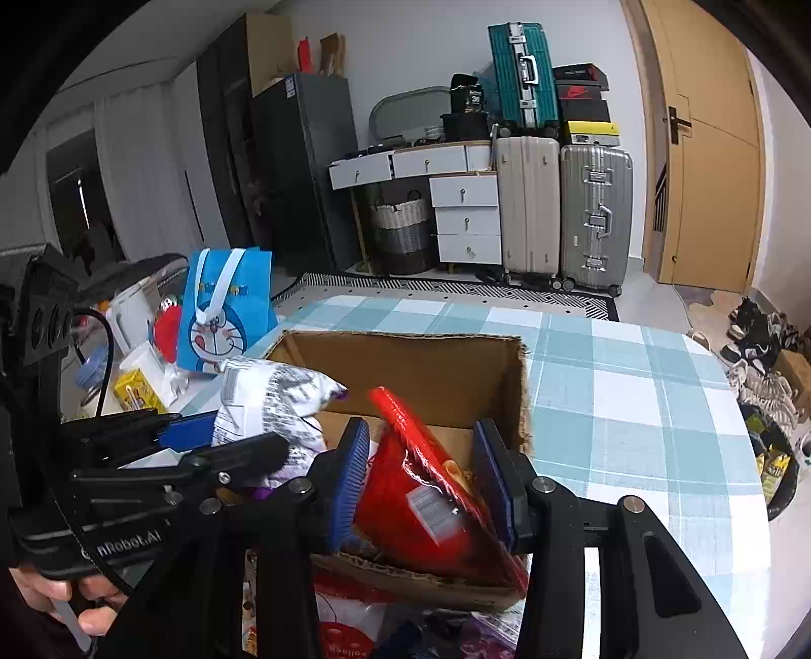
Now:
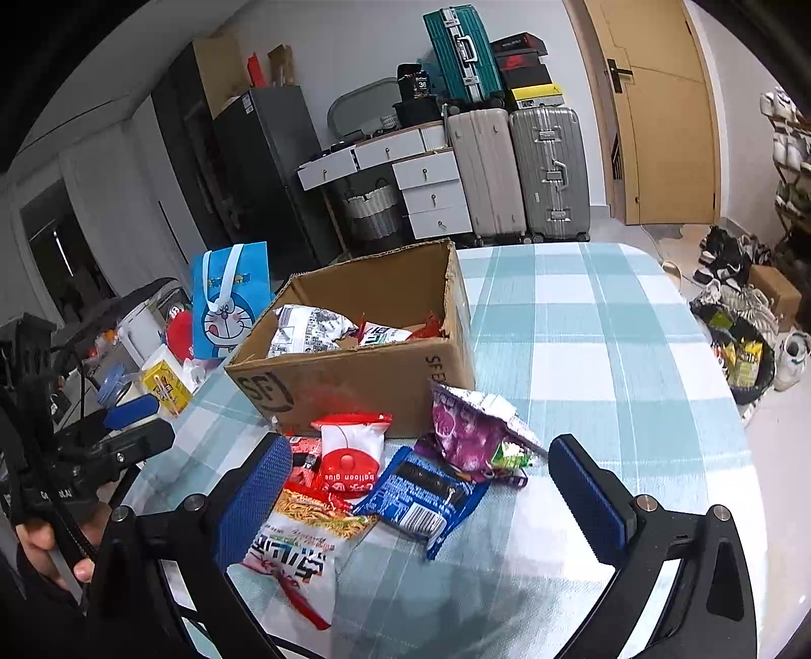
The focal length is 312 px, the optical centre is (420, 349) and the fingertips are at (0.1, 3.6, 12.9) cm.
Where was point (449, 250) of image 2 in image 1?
[521, 364]
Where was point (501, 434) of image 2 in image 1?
out of view
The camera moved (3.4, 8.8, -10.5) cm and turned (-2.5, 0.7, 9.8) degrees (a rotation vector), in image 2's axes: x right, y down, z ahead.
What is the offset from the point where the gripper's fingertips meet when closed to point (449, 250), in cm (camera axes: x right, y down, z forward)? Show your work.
In image 1: (521, 364)
Lens distortion: small
Corrected for the turn = (521, 364) rotated by (2.5, -0.7, -9.8) degrees = (517, 333)
Parallax in y = 333 - 250 = 83 px
Pixels from centre = 333 - 349 = -16 px
Depth = (focal length · move down - pixels from centre · move ahead) / parallax = (312 · 8.8 - (-16) · (-10.5)) / 83 = (2745.6 - 168) / 83 = 2577.6 / 83 = 31.1 cm
Right of the camera ≈ 3.0 cm
Down from the camera ≈ -10.2 cm
From the fingertips = (right, down, depth) - fingertips = (3.0, -10.2, 31.1) - (0.1, 3.6, 12.9) = (2.9, -13.8, 18.2) cm
Between the fingers? no
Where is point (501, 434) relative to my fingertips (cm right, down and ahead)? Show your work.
In image 1: out of view, so can't triangulate
Estimated depth ≈ 19.5 cm
Right of the camera ≈ 5.3 cm
Down from the camera ≈ 5.6 cm
From the fingertips = (right, down, depth) - fingertips = (5.3, 5.6, 19.5) - (0.1, 3.6, 12.9) = (5.2, 2.0, 6.6) cm
Between the fingers? no
